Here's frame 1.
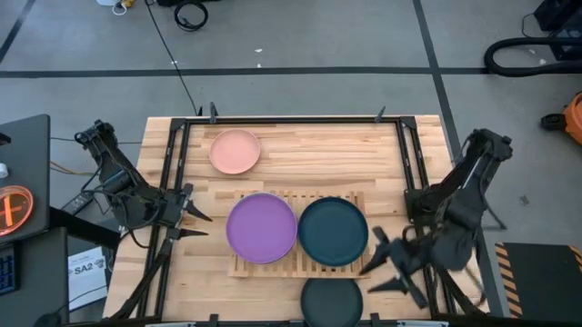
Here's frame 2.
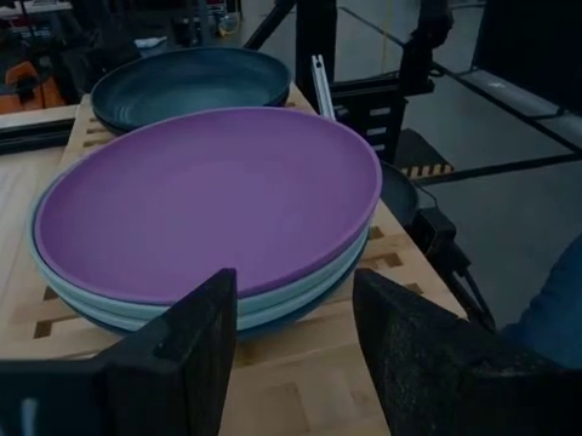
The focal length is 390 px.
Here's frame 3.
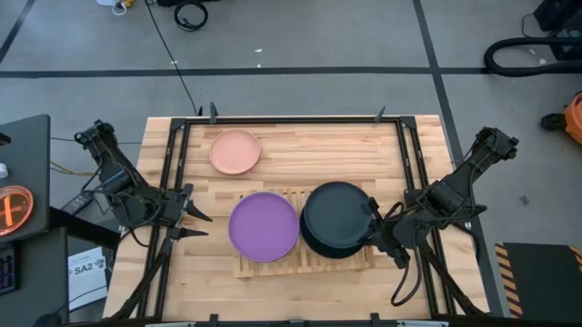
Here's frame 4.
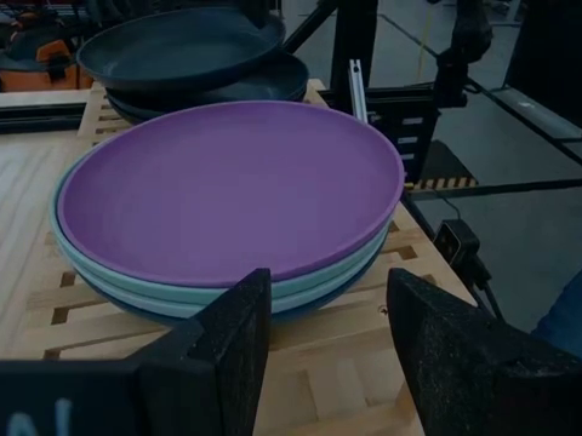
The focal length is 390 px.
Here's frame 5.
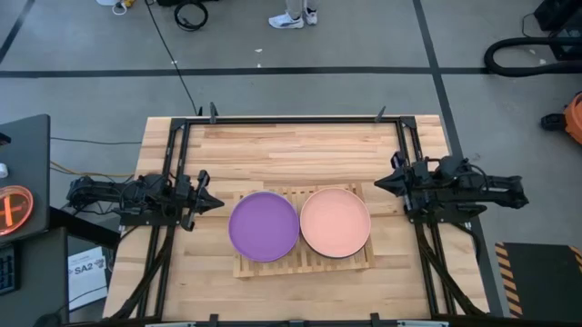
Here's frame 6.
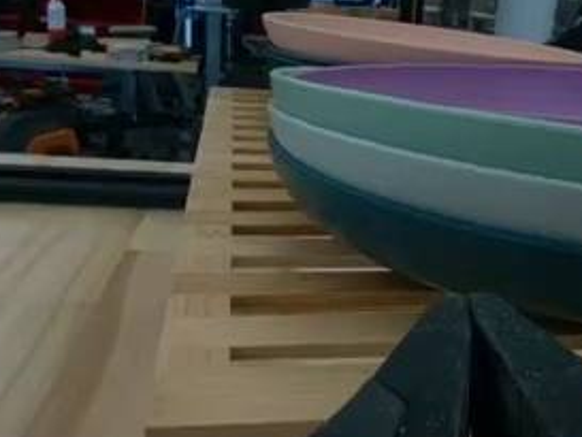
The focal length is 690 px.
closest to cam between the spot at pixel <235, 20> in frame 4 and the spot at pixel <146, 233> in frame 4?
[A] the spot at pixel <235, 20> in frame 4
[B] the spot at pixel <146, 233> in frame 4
[B]
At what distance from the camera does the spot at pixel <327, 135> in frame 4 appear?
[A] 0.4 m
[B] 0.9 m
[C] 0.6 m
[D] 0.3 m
[D]
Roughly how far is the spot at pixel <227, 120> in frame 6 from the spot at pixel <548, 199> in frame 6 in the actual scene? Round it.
0.3 m
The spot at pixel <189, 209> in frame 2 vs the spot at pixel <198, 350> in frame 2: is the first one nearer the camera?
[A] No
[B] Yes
[A]
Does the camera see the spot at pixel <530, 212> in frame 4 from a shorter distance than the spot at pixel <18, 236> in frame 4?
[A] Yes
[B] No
[B]
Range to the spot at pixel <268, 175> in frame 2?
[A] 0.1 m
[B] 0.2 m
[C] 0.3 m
[C]
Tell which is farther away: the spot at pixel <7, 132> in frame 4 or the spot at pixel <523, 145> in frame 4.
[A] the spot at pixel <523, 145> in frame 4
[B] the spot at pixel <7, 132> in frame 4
[A]
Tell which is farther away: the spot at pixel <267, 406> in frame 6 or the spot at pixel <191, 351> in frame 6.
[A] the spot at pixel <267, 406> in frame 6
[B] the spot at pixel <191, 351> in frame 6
[B]
